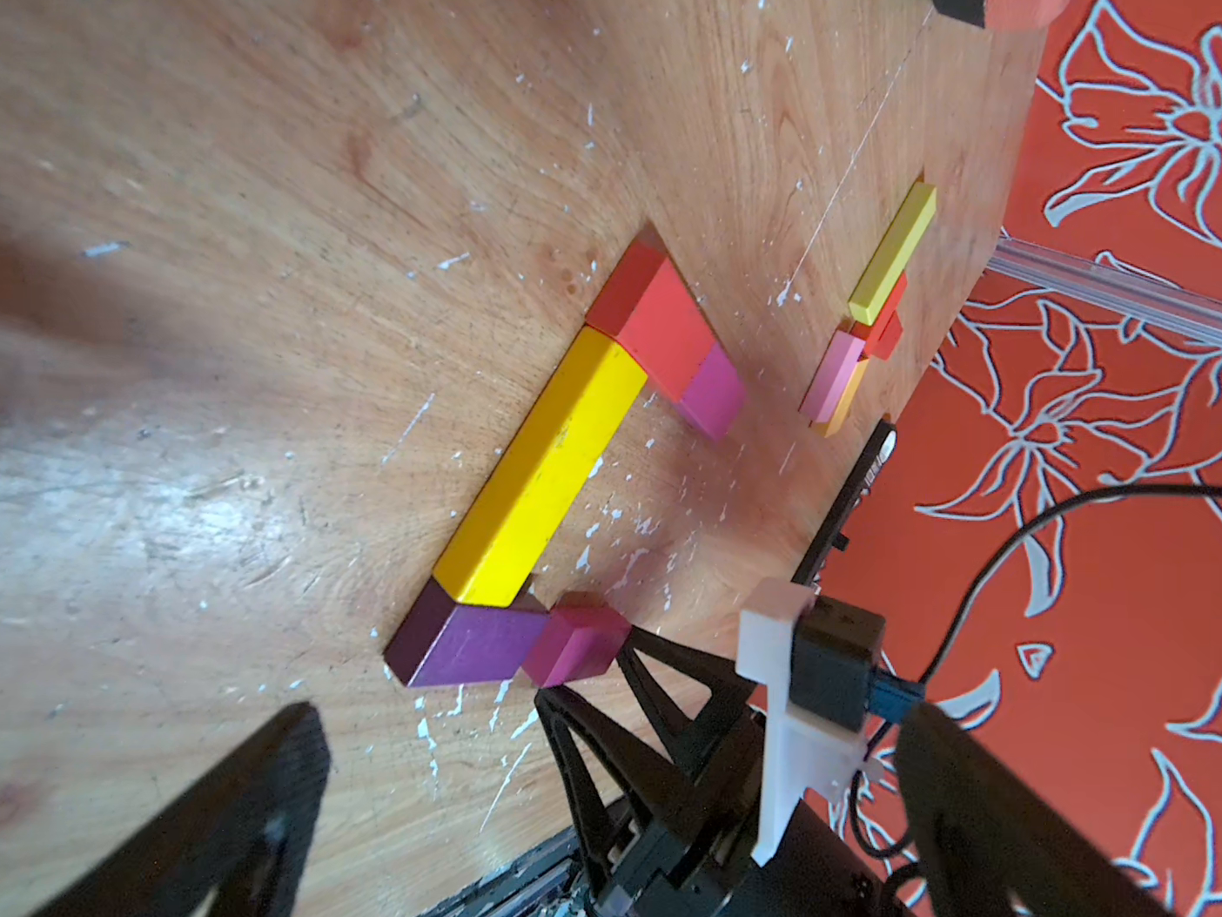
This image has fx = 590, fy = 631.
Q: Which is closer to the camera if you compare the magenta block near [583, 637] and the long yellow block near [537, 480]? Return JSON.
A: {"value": "long yellow block"}
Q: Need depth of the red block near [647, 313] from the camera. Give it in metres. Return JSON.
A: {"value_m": 0.189}
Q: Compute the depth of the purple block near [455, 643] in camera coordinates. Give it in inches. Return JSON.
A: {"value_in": 7.3}
